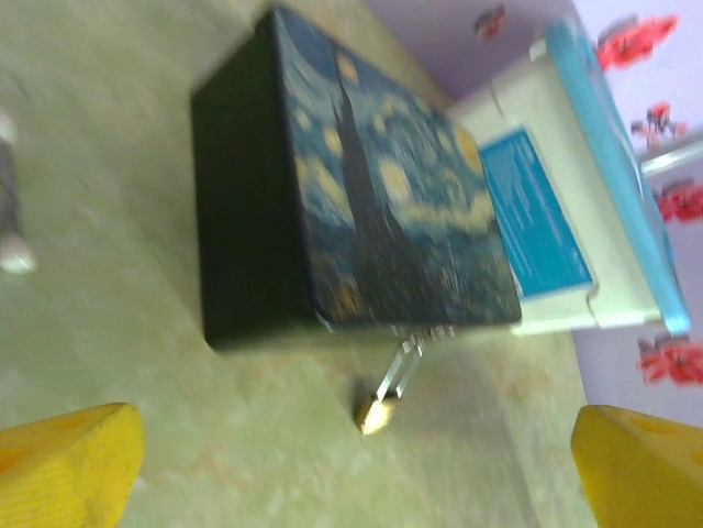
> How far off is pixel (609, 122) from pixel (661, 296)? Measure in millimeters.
approximately 172 millimeters
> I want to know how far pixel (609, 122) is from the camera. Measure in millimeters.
approximately 385 millimeters
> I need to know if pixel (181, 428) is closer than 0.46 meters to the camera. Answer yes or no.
yes
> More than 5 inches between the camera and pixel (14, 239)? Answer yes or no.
yes
